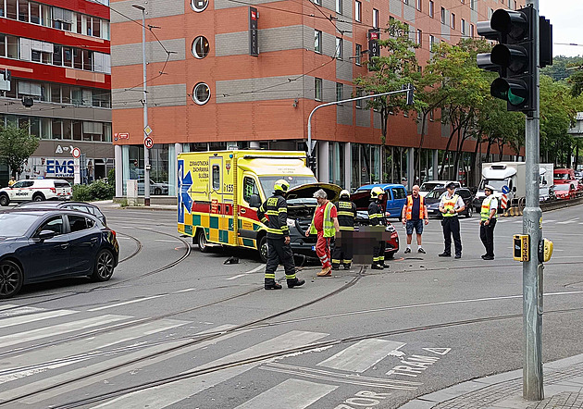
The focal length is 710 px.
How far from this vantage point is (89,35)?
72125 millimetres

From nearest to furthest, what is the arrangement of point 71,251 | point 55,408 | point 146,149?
point 55,408, point 71,251, point 146,149

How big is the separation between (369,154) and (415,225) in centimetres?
3208

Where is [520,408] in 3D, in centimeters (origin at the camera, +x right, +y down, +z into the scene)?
(192, 171, 591)

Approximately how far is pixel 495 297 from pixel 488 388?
18.2 feet

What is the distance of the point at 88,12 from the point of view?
71562 millimetres

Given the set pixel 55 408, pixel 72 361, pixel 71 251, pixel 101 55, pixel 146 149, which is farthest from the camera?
pixel 101 55

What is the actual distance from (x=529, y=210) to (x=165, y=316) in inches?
243

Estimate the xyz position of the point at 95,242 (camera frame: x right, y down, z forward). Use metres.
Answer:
(-3.96, 0.78, 14.30)

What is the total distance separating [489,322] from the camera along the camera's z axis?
9.91 metres

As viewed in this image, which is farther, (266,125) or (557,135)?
(557,135)

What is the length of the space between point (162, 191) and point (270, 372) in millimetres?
42442

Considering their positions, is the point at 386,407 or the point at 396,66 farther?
the point at 396,66

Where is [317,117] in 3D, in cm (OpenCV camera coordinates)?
(162, -537, 4338)

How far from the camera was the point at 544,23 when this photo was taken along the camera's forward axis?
6113 mm

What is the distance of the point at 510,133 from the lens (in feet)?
189

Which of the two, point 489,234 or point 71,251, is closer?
point 71,251

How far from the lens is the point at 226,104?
45.0m

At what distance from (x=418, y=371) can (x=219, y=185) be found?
39.0 ft

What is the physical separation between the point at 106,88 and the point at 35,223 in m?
63.5

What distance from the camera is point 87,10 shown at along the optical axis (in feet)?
234

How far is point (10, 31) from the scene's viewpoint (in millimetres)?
63594

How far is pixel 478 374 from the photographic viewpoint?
7.27 m
